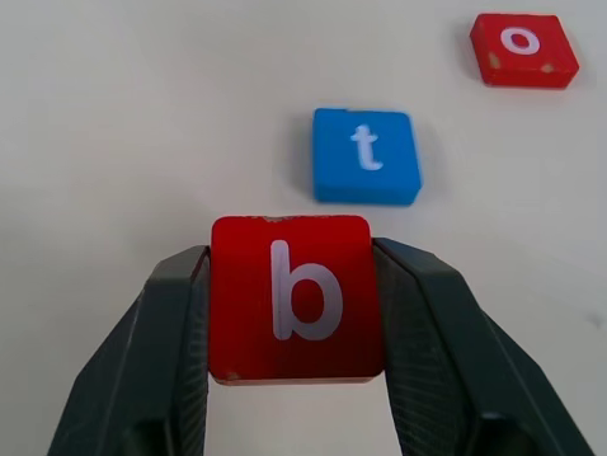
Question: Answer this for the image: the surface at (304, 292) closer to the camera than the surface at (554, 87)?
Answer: Yes

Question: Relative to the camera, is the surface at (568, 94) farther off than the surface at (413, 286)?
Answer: Yes

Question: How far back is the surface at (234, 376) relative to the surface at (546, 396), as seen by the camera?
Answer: 26 mm, approximately.

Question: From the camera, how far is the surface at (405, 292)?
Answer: Approximately 80 mm.

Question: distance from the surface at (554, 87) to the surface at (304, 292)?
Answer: Roughly 139 mm in a straight line.

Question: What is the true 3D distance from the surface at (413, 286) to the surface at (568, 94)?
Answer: Best guess: 144 mm.

